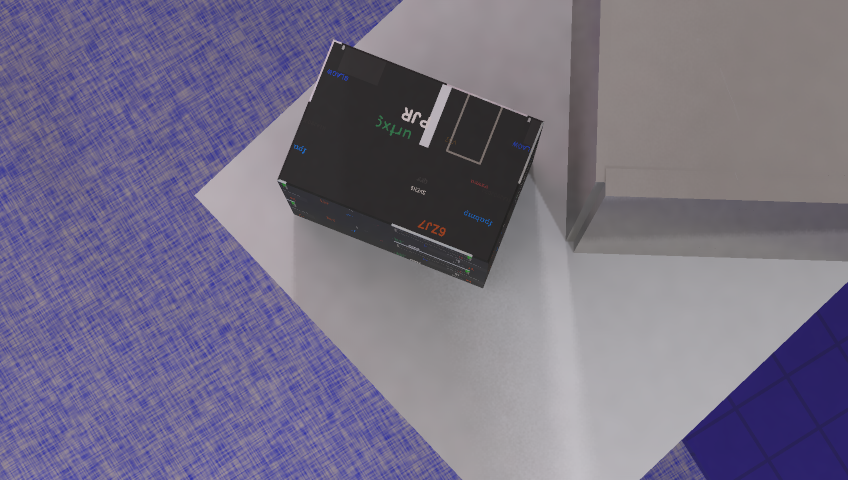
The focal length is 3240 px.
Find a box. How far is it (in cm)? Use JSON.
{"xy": [408, 163], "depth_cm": 125.4}
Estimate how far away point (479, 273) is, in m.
1.322
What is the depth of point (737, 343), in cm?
140.0
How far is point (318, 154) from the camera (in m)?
1.254
